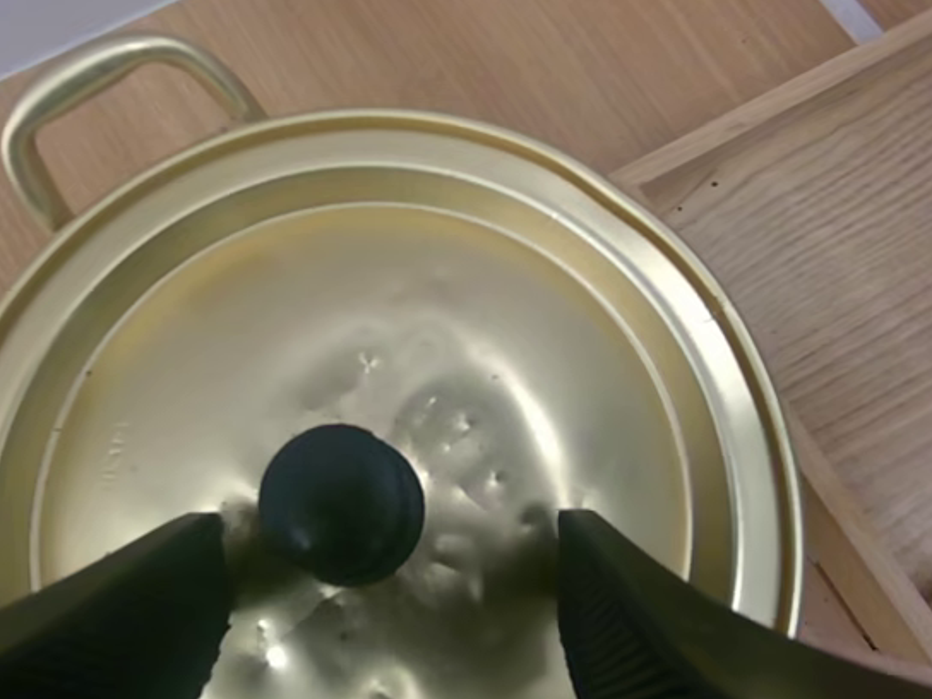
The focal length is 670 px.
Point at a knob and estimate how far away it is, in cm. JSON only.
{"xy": [341, 502], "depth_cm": 10.4}
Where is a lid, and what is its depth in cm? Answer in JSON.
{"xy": [417, 290], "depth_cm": 14.2}
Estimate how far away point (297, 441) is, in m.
0.108
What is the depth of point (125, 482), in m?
0.133
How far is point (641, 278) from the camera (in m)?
0.141
